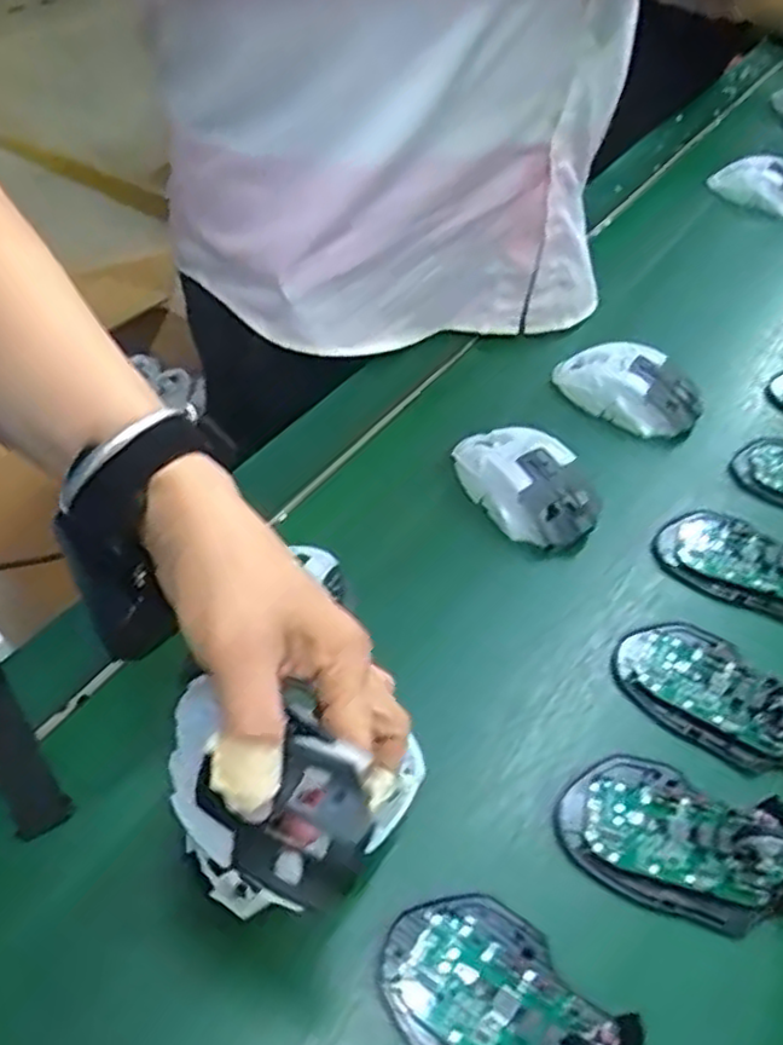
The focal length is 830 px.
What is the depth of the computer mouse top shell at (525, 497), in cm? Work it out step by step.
Edges: (479, 434), (583, 541)
True size: about 10.3 cm
Apparent size = sqrt((583 - 479)^2 + (541 - 434)^2) = 149 px
Distance from the camera = focal length * true size / apparent size = 830 * 10.3 / 149 = 57.4 cm
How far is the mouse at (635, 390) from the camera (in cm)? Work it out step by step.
Edges: (558, 364), (693, 428)
True size: about 11.7 cm
Apparent size = sqrt((693 - 558)^2 + (428 - 364)^2) = 149 px
Distance from the camera = focal length * true size / apparent size = 830 * 11.7 / 149 = 65.2 cm
